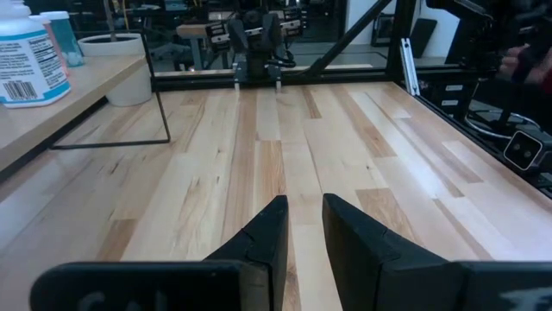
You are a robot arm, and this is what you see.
Where along the depth axis is the surface at [21, 237], counting from the camera? Answer in centimeters.
Answer:
31.0 cm
Depth reading at the surface at [177, 244]? Answer in centimeters.
Answer:
29.6 cm
What is the Euclidean distance between the surface at [480, 81] and the surface at [177, 244]? Answer in centimeters.
Answer:
87.8 cm
